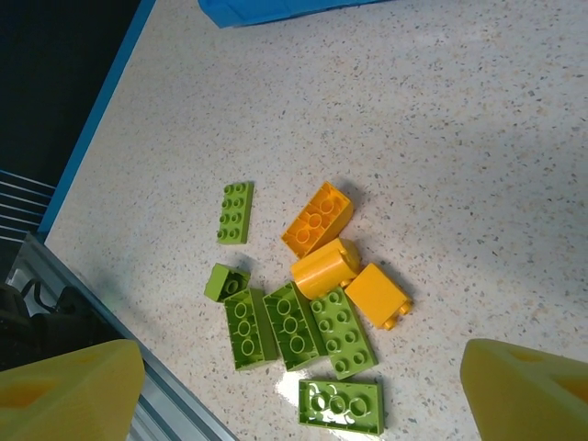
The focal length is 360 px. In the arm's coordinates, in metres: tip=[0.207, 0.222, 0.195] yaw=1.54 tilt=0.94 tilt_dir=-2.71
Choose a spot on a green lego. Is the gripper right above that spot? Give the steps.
Green lego: pixel (329, 404)
Where the gripper would land: (443, 353)
Gap right in the picture ≈ -0.083 m
Gap up in the picture ≈ -0.034 m
Picture right, in the arm's axes = (cos(yaw), sin(yaw)) = (cos(1.54), sin(1.54)) = (0.031, 1.000)
Picture up, in the arm's axes = (-sin(yaw), cos(yaw)) = (-1.000, 0.031)
Move = gap right · picture right + gap up · picture up = -0.083 · (0.031, 1.000) + (-0.034) · (-1.000, 0.031) = (0.031, -0.084) m
New position = tip + move = (0.207, 0.222) + (0.031, -0.084) = (0.238, 0.138) m
Distance to move = √(0.031² + (-0.084)²) = 0.090 m
Lined up (within 0.02 m)? 0.090 ≥ 0.02, so no
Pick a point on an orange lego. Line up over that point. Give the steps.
Orange lego: pixel (325, 216)
Where the gripper would land: (443, 353)
Gap right in the picture ≈ -0.074 m
Gap up in the picture ≈ 0.109 m
Picture right, in the arm's axes = (cos(yaw), sin(yaw)) = (cos(1.54), sin(1.54)) = (0.031, 1.000)
Picture up, in the arm's axes = (-sin(yaw), cos(yaw)) = (-1.000, 0.031)
Move = gap right · picture right + gap up · picture up = -0.074 · (0.031, 1.000) + 0.109 · (-1.000, 0.031) = (-0.111, -0.071) m
New position = tip + move = (0.207, 0.222) + (-0.111, -0.071) = (0.096, 0.151) m
Distance to move = √((-0.111)² + (-0.071)²) = 0.132 m
Lined up before the move (within 0.02 m)? 0.132 ≥ 0.02, so no
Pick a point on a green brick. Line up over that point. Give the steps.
Green brick: pixel (233, 230)
Where the gripper would land: (443, 353)
Gap right in the picture ≈ -0.179 m
Gap up in the picture ≈ 0.118 m
Picture right, in the arm's axes = (cos(yaw), sin(yaw)) = (cos(1.54), sin(1.54)) = (0.031, 1.000)
Picture up, in the arm's axes = (-sin(yaw), cos(yaw)) = (-1.000, 0.031)
Move = gap right · picture right + gap up · picture up = -0.179 · (0.031, 1.000) + 0.118 · (-1.000, 0.031) = (-0.124, -0.175) m
New position = tip + move = (0.207, 0.222) + (-0.124, -0.175) = (0.083, 0.047) m
Distance to move = √((-0.124)² + (-0.175)²) = 0.214 m
Lined up before the move (within 0.02 m)? 0.214 ≥ 0.02, so no
